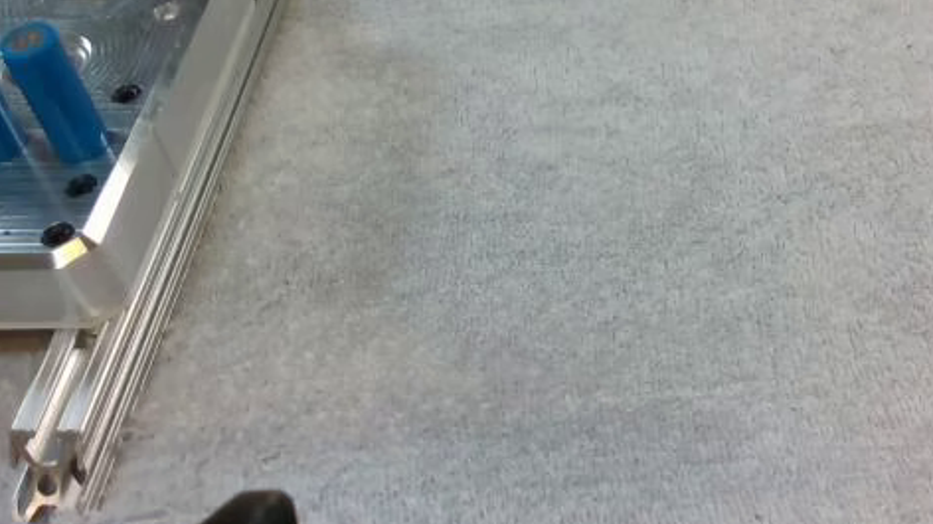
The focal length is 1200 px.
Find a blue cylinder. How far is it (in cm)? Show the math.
Location: (32, 48)
Opposite edges: (19, 26), (88, 157)
Size in the image = sqrt((88 - 19)^2 + (157 - 26)^2) = 148 px
True size ≈ 4.9 cm
Depth = focal length * true size / size in the image = 1200 * 4.9 / 148 = 39.7 cm
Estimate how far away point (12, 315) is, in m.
0.41
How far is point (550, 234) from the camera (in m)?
0.45
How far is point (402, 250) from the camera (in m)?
0.45
